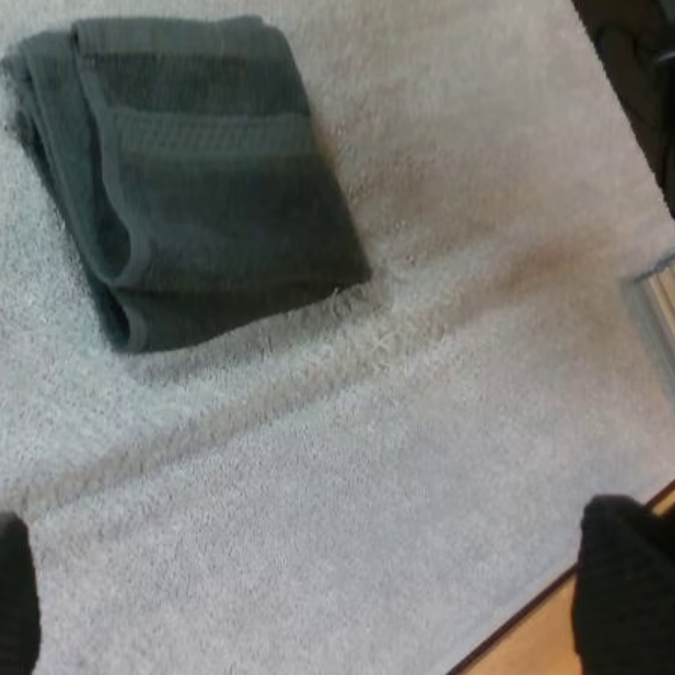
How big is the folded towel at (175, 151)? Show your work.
True size ~ 15.9 cm
Edge pixels: (127, 18), (238, 325)
Size in pixels = sqrt((238 - 127)**2 + (325 - 18)**2) = 326 px
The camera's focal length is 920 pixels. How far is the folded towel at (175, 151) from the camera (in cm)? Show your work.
Distance = focal length * true size / size in pixels = 920 * 15.9 / 326 = 44.9 cm
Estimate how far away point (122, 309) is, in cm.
41.1
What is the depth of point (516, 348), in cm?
54.6
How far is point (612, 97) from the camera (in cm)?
66.7
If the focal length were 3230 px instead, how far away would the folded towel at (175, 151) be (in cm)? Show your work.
Distance = focal length * true size / size in pixels = 3230 * 15.9 / 326 = 157.5 cm
